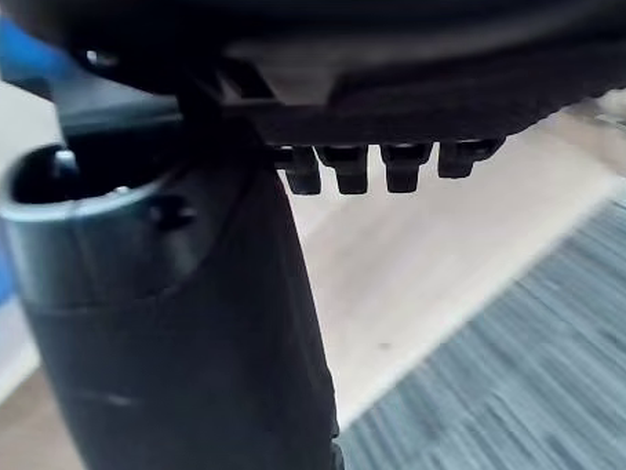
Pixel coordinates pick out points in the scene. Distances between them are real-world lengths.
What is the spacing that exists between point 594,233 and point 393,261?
29.4 cm

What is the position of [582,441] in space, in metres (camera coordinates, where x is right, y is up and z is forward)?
(0.314, -0.242, 0.453)

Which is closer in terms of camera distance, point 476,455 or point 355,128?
point 355,128

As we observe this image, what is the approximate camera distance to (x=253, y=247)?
6.2 cm

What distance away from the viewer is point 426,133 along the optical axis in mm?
68

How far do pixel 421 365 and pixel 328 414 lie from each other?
0.572 meters

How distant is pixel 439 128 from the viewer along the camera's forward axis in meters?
0.066

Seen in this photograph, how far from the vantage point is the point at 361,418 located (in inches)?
24.62

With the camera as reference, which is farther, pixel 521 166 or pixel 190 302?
pixel 521 166

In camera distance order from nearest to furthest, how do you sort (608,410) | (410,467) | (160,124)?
(160,124) → (608,410) → (410,467)

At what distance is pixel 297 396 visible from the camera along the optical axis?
2.81 inches

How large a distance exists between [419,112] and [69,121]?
47mm

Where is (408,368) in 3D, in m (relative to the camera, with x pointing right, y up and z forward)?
(0.146, -0.204, 0.621)

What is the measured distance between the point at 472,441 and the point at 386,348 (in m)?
0.176

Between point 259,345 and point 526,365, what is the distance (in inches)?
22.42

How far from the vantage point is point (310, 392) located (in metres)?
0.075

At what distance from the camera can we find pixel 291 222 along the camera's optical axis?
74 millimetres

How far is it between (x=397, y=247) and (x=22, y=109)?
559mm

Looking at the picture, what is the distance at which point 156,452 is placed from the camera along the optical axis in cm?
6.3

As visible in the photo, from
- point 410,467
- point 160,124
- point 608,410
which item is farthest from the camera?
point 410,467

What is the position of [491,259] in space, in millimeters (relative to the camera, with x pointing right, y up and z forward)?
(280, -39, 628)

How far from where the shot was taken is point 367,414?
624 millimetres

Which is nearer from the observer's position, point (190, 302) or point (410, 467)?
point (190, 302)
